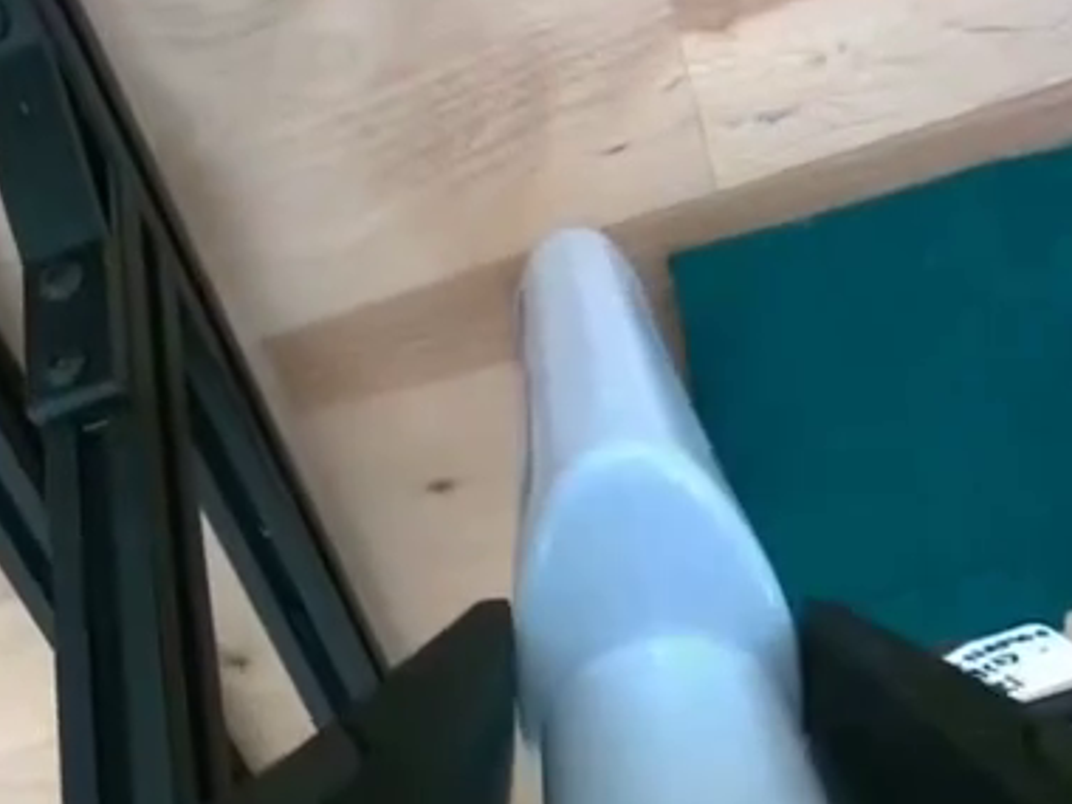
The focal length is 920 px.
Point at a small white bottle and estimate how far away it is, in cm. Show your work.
Pixel: (627, 602)
Edges: (517, 621), (783, 590)
Size in pixels = sqrt((783 - 517)^2 + (621 - 590)^2) = 268 px
Physical size: about 2.9 cm
Depth = focal length * physical size / size in pixels = 920 * 2.9 / 268 = 10.0 cm
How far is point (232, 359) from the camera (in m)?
0.235
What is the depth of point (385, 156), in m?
0.221
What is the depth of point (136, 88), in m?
0.211
